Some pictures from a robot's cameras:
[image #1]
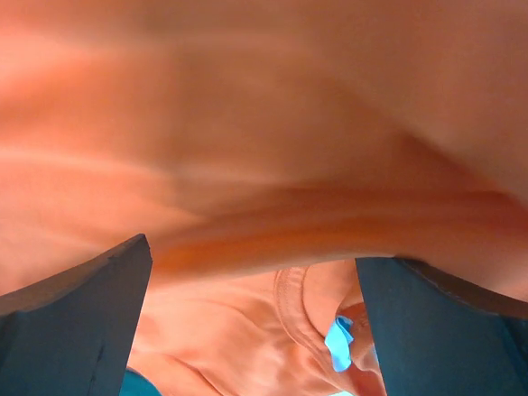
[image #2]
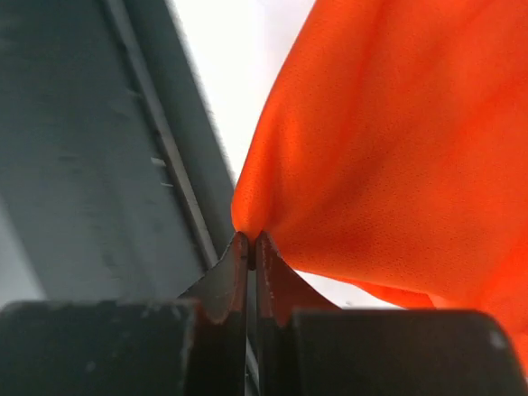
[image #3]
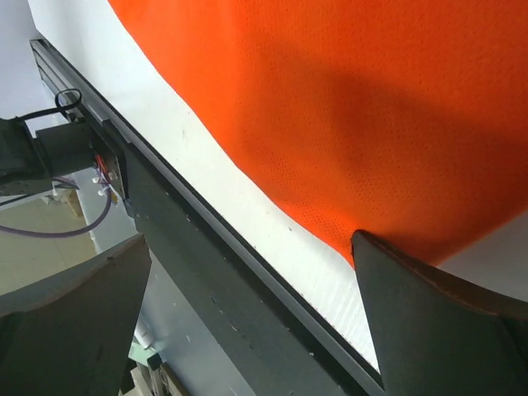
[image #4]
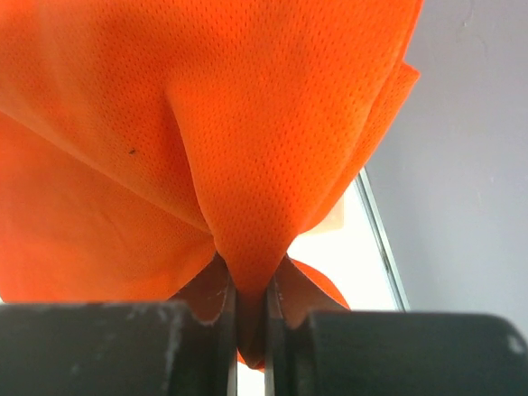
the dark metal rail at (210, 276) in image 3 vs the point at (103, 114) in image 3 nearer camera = the dark metal rail at (210, 276) in image 3
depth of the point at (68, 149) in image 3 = 42.6 centimetres
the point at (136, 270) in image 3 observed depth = 12.9 centimetres
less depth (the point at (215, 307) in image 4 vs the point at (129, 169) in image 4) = the point at (215, 307) in image 4
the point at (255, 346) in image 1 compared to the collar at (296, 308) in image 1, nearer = the collar at (296, 308) in image 1
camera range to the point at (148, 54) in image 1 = 12.3 centimetres
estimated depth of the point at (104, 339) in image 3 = 10.2 centimetres
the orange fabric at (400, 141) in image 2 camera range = 16.4 centimetres
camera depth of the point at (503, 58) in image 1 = 9.4 centimetres
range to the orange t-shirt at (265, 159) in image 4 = 10.7 centimetres
